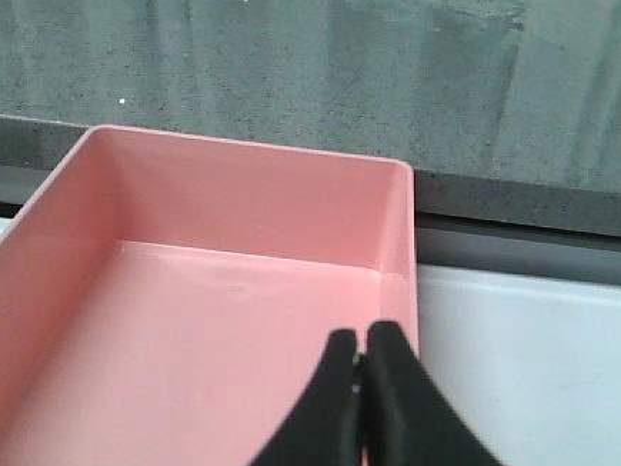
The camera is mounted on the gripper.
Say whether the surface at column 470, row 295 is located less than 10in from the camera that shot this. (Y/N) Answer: N
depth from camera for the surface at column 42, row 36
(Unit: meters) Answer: Looks like 0.687m.
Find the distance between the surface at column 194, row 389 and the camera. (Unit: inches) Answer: I'd estimate 18.2in.
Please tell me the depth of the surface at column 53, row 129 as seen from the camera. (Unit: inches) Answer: Approximately 21.6in.
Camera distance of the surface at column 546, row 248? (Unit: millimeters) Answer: Estimated at 587mm.
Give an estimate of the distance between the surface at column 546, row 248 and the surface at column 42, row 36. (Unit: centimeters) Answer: 50.8cm
